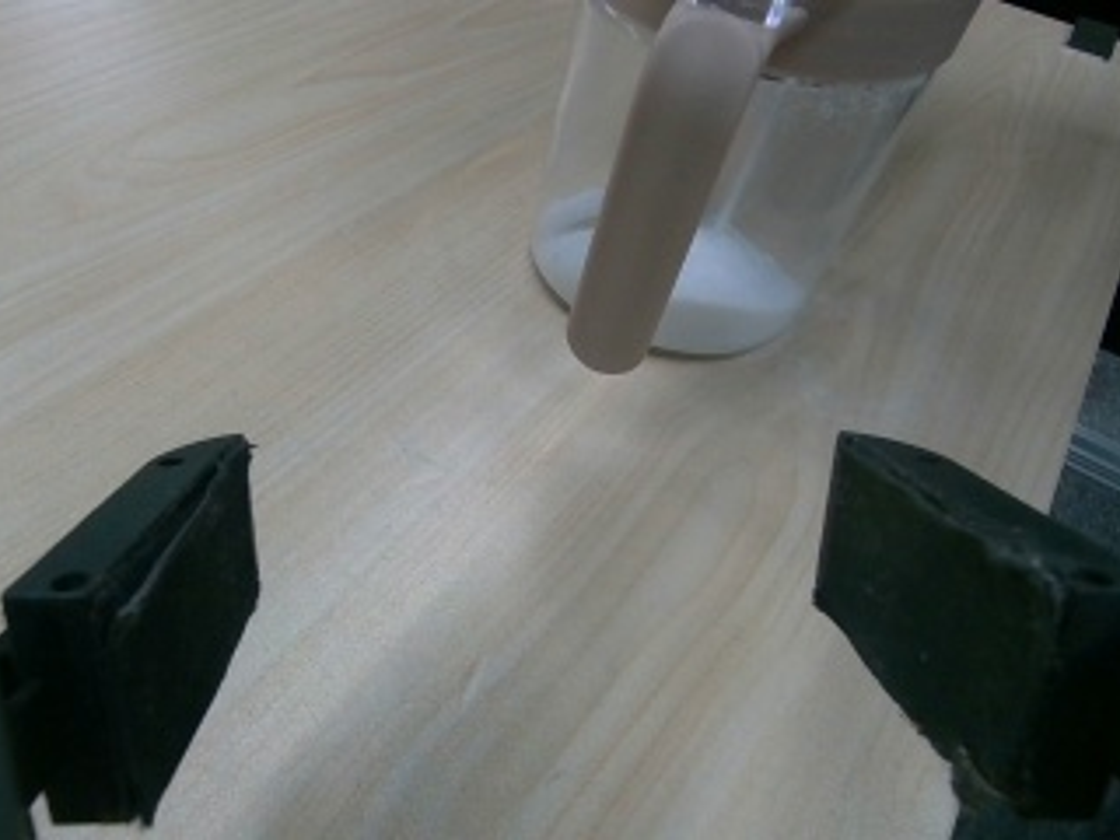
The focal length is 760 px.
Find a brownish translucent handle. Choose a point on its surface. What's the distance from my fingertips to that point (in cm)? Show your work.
Where the fingertips would meet: at (544, 471), depth ≈ 11.4 cm
Brownish translucent handle: at (708, 54), depth ≈ 11.9 cm
Ahead = object depth - fingertip depth = 11.9 - 11.4 = 0.5 cm
Right of the fingertips ≈ 2.6 cm
Down from the fingertips ≈ -6.5 cm
Distance = √(ahead² + right² + down²) = √(0.5² + 2.6² + (-6.5)²) = 7.0 cm
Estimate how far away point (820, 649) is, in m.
0.150
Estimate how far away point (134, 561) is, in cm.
6.8
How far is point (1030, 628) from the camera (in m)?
0.064
